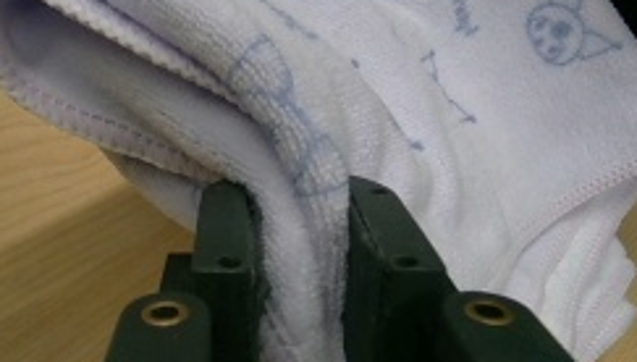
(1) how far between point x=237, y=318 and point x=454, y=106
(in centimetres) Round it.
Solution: about 12 centimetres
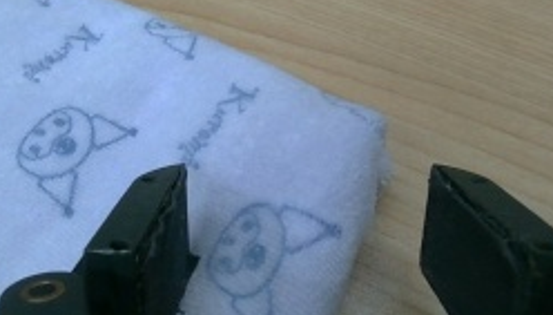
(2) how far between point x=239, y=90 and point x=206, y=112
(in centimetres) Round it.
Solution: about 1 centimetre
